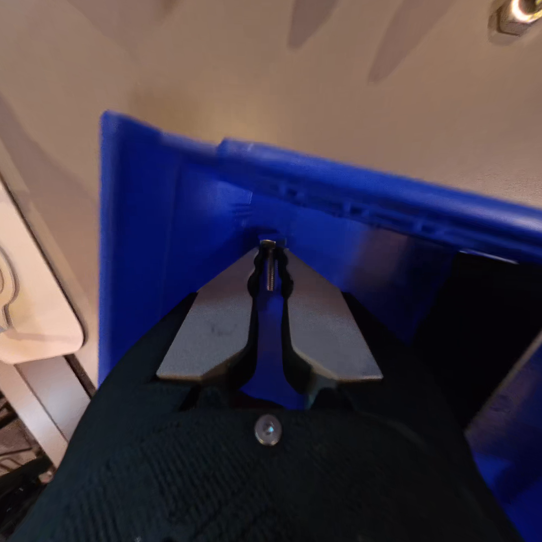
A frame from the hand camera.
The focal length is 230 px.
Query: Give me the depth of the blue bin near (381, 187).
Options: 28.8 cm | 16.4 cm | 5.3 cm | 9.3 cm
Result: 5.3 cm
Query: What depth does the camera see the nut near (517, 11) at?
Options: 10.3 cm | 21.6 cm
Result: 10.3 cm
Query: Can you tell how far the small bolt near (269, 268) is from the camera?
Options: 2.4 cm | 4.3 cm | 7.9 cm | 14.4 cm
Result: 14.4 cm
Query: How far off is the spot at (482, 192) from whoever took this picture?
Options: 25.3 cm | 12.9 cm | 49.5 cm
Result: 12.9 cm
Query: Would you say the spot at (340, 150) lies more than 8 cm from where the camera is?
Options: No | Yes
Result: Yes
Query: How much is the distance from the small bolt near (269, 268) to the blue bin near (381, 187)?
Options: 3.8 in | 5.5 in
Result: 3.8 in
